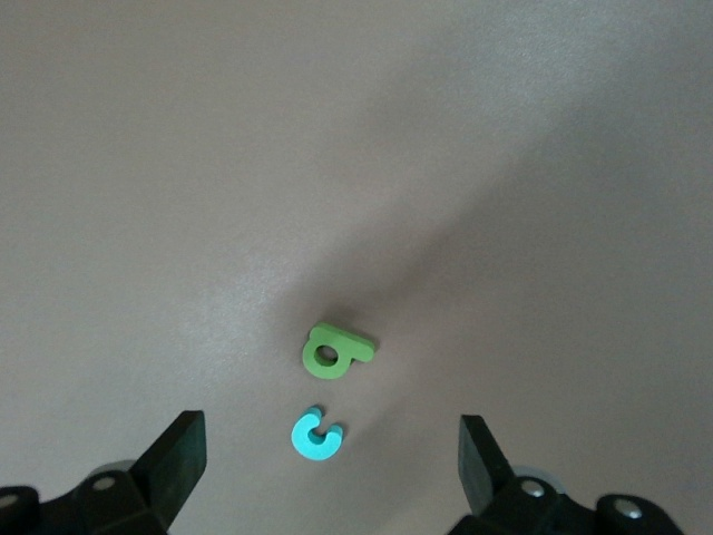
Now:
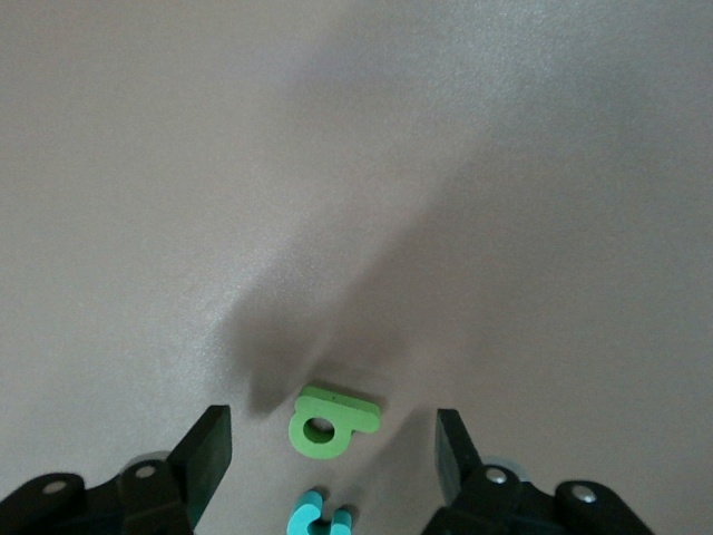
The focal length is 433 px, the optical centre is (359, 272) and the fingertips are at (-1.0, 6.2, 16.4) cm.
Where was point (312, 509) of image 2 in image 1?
[313, 419]
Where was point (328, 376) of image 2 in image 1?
[337, 315]
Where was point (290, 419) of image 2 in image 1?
[304, 345]
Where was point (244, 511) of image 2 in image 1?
[259, 417]
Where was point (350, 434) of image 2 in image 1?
[350, 361]
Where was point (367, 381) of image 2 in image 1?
[367, 322]
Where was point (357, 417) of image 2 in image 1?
[356, 348]
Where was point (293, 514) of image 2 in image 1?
[297, 423]
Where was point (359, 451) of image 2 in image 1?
[355, 375]
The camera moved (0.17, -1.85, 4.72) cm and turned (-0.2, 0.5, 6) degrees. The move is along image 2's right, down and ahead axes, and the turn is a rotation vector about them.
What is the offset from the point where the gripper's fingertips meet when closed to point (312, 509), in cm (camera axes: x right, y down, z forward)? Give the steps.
Same point in image 1: (313, 419)
Lens distortion: small
With the camera's turn undone = (313, 419) rotated by (0.2, -0.5, -6) degrees = (325, 422)
Shift in y = 422 - 509 = -87 px
Pixels from centre = 422 - 272 = 150 px
Depth = (focal length × move down - pixels from centre × move ahead) / shift = (433 × (-1.85) - 150 × 4.72) / (-87) = (-801.05 - 708) / (-87) = -1509.05 / (-87) = 17.3 cm
Right of the camera = (x - centre x) × depth / focal length = (312 - 359) × 17.3 / 433 = -1.9 cm
Down from the camera = (y - centre y) × depth / focal length = (509 - 272) × 17.3 / 433 = 9.5 cm
Offset = (right, down, depth) - fingertips = (-1.9, 9.5, 17.3) - (-1.0, 6.2, 16.4) = (-0.9, 3.3, 0.9) cm
Would the fingertips close on that exact spot? no
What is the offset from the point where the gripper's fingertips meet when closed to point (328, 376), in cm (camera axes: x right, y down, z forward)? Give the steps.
Same point in image 1: (337, 315)
Lens distortion: small
With the camera's turn undone = (337, 315) rotated by (0.2, -0.5, -6) degrees = (338, 316)
Shift in y = 316 - 376 = -60 px
Pixels from centre = 316 - 272 = 44 px
Depth = (focal length × move down - pixels from centre × move ahead) / shift = (433 × (-1.85) - 44 × 4.72) / (-60) = (-801.05 - 207.68) / (-60) = -1008.73 / (-60) = 16.8 cm
Right of the camera = (x - centre x) × depth / focal length = (328 - 359) × 16.8 / 433 = -1.2 cm
Down from the camera = (y - centre y) × depth / focal length = (376 - 272) × 16.8 / 433 = 4.0 cm
Offset = (right, down, depth) - fingertips = (-1.2, 4.0, 16.8) - (-1.0, 6.2, 16.4) = (-0.2, -2.2, 0.4) cm
Would the fingertips close on that exact spot? no
